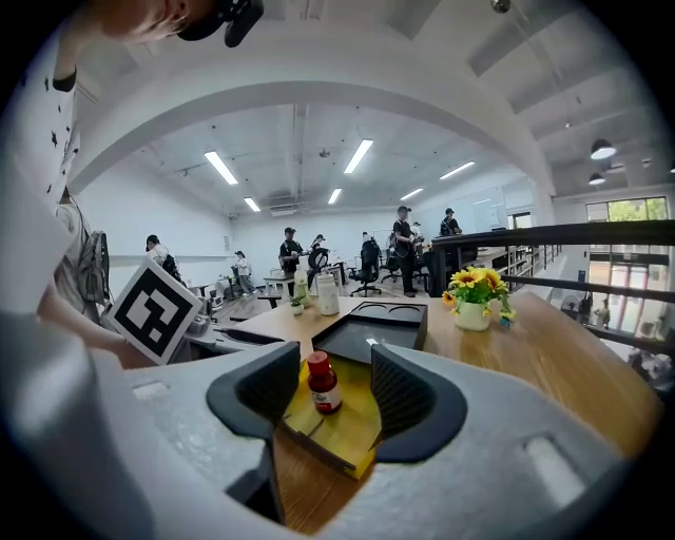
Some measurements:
(1) How far does point (335, 205) lie from the point of view of this shot?
Solution: It's about 5.74 metres away.
(2) Camera-to-point (297, 200) range?
Solution: I'd say 5.53 metres.
(3) What's the depth to the bottle at (324, 383)?
Solution: About 0.20 metres from the camera.
(4) I need to know: is point (226, 207) nearer the camera than point (302, 174) is? (Y/N)
Solution: N.
(5) Is point (203, 194) out past 2 metres from the camera? (Y/N)
Solution: Y.
